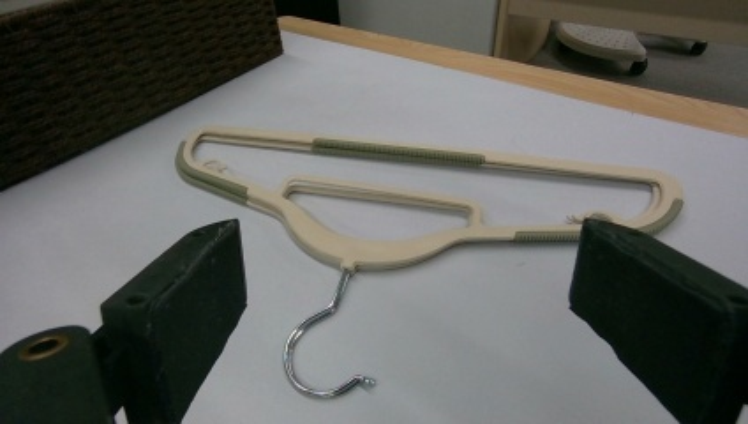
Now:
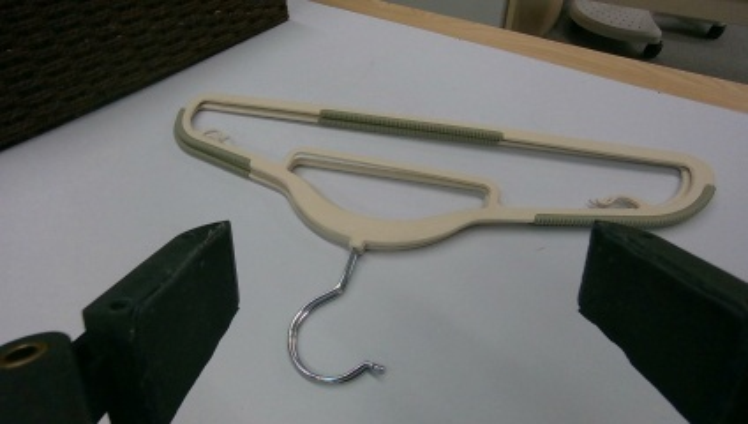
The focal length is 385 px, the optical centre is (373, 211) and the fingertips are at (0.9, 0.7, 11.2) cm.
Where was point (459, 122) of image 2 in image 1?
[443, 147]
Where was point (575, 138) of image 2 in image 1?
[553, 159]
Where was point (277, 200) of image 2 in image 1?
[273, 225]
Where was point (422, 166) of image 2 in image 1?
[409, 190]
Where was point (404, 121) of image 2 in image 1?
[392, 147]
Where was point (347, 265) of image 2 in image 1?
[339, 285]
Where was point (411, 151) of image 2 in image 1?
[399, 175]
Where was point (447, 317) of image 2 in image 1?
[435, 330]
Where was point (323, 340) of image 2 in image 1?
[318, 356]
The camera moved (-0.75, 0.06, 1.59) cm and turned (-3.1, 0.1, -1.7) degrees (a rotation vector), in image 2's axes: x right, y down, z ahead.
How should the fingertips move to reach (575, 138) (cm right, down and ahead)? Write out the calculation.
Match in image 1: (553, 159)
Lens distortion: small
Corrected for the turn = (553, 159) rotated by (3.1, -0.1, 1.7) degrees = (555, 143)
Disparity in x = 555 - 575 = -20 px
Pixels from centre = 555 - 373 = 182 px
Depth = (focal length × move right - pixels from centre × move ahead) / disparity = (385 × (-0.75) - 182 × 1.59) / (-20) = (-288.75 - 289.38) / (-20) = -578.13 / (-20) = 28.9 cm
Right of the camera = (x - centre x) × depth / focal length = (575 - 373) × 28.9 / 385 = 15.2 cm
Down from the camera = (y - centre y) × depth / focal length = (138 - 211) × 28.9 / 385 = -5.5 cm
Offset = (right, down, depth) - fingertips = (15.2, -5.5, 28.9) - (0.9, 0.7, 11.2) = (14.3, -6.2, 17.7) cm
If I closed now, would that point be between the fingertips? no
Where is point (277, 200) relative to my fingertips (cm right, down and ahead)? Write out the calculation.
Match in image 1: (273, 225)
Lens distortion: small
Corrected for the turn = (273, 225) rotated by (3.1, -0.1, 1.7) degrees = (272, 201)
Disparity in x = 272 - 277 = -5 px, too small to triangulate
Depth ≈ 27.3 cm
Right of the camera = (x - centre x) × depth / focal length = (277 - 373) × 27.3 / 385 = -6.8 cm
Down from the camera = (y - centre y) × depth / focal length = (200 - 211) × 27.3 / 385 = -0.8 cm
Offset = (right, down, depth) - fingertips = (-6.8, -0.8, 27.3) - (0.9, 0.7, 11.2) = (-7.7, -1.5, 16.1) cm
If I closed now, would that point be between the fingertips? no
